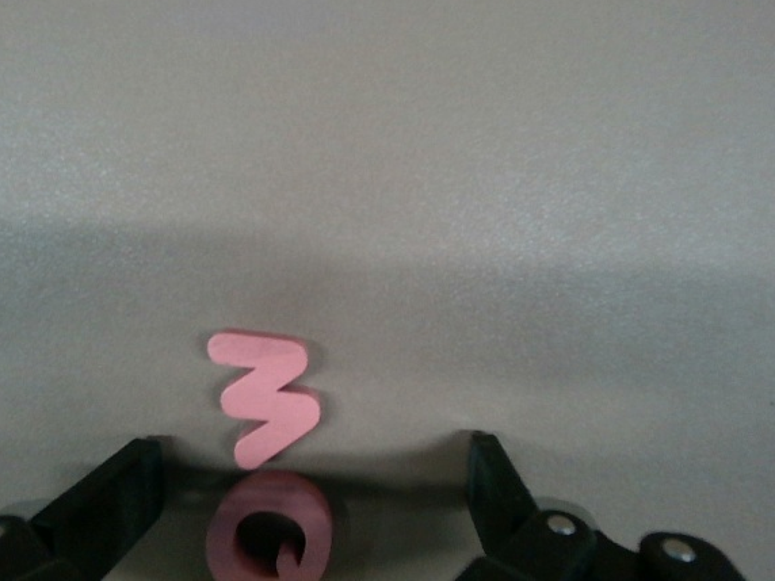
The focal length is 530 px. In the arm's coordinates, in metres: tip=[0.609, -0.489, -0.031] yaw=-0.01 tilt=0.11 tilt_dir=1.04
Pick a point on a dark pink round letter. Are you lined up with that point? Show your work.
Dark pink round letter: pixel (271, 528)
Going straight down, the gripper lands at: (312, 460)
Error right in the picture ≈ -0.011 m
Error up in the picture ≈ -0.009 m
Picture right, in the arm's axes = (cos(yaw), sin(yaw)) = (cos(-0.01), sin(-0.01)) = (1.000, -0.010)
Picture up, in the arm's axes = (-sin(yaw), cos(yaw)) = (0.010, 1.000)
Move = error right · picture right + error up · picture up = -0.011 · (1.000, -0.010) + (-0.009) · (0.010, 1.000) = (-0.011, -0.009) m
New position = tip + move = (0.609, -0.489) + (-0.011, -0.009) = (0.598, -0.498) m
Distance to move = √((-0.011)² + (-0.009)²) = 0.014 m
Lined up (within 0.02 m)? 0.014 < 0.02, so yes
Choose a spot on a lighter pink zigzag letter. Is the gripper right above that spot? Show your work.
Lighter pink zigzag letter: pixel (264, 396)
Going straight down, the gripper lands at: (312, 460)
Error right in the picture ≈ -0.011 m
Error up in the picture ≈ 0.028 m
Picture right, in the arm's axes = (cos(yaw), sin(yaw)) = (cos(-0.01), sin(-0.01)) = (1.000, -0.010)
Picture up, in the arm's axes = (-sin(yaw), cos(yaw)) = (0.010, 1.000)
Move = error right · picture right + error up · picture up = -0.011 · (1.000, -0.010) + 0.028 · (0.010, 1.000) = (-0.011, 0.028) m
New position = tip + move = (0.609, -0.489) + (-0.011, 0.028) = (0.598, -0.461) m
Distance to move = √((-0.011)² + 0.028²) = 0.030 m
Lined up (within 0.02 m)? 0.030 ≥ 0.02, so no
